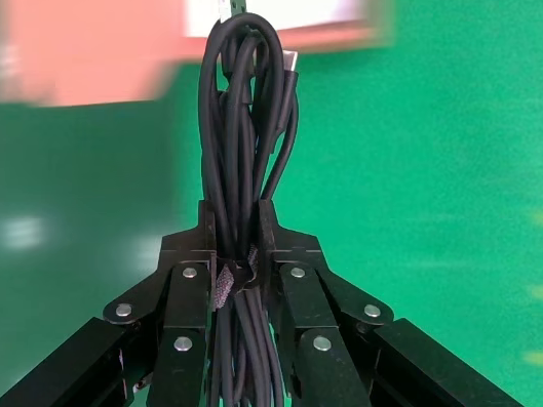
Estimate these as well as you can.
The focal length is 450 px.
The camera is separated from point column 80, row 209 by 0.434 m.
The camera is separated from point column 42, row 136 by 0.431 m.
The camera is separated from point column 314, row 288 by 0.117 m.
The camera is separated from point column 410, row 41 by 0.347 m.
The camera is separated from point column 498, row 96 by 0.341 m.
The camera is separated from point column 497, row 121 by 0.344 m.
